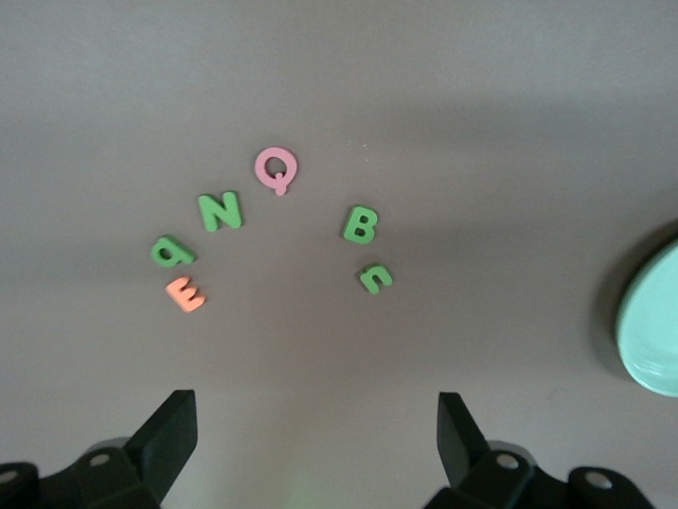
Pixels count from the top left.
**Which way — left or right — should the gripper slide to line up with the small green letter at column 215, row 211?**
Left

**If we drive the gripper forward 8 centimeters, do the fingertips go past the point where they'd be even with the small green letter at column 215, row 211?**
No

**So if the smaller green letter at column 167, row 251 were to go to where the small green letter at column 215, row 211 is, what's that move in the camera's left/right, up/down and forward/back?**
Right 4.8 centimeters, then up 3.3 centimeters, then back 1.8 centimeters

